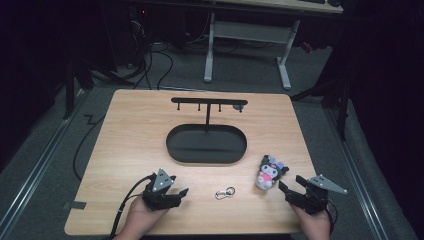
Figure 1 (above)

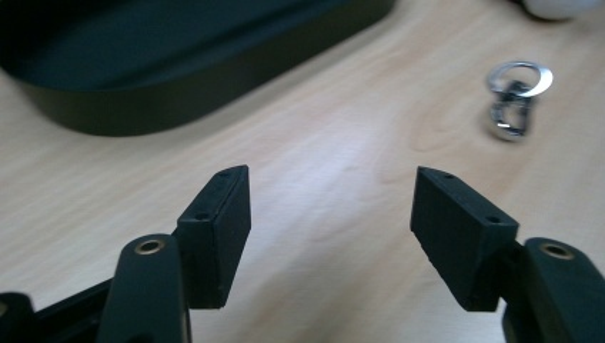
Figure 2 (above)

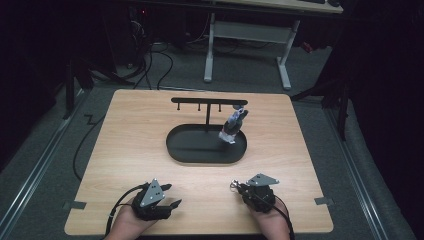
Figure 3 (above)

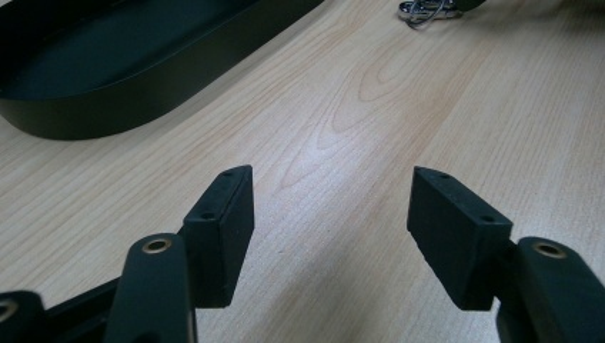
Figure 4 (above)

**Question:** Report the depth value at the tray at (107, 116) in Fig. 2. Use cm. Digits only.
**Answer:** 15.4

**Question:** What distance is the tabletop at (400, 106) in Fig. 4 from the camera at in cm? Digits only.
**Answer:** 18.3

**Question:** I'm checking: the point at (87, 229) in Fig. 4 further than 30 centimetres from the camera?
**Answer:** no

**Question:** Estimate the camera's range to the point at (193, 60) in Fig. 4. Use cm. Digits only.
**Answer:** 18.6

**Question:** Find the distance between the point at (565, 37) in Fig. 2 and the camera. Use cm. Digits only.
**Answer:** 23.3

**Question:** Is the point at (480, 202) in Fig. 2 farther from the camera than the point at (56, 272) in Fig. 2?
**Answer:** no

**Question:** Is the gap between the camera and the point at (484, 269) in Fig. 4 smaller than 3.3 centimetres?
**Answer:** no

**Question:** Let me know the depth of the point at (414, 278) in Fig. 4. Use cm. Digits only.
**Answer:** 12.5

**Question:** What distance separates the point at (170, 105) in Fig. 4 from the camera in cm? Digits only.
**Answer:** 18.9

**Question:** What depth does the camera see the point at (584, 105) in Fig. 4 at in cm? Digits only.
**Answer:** 17.6

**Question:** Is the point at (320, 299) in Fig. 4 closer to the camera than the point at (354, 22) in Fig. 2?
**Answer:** yes

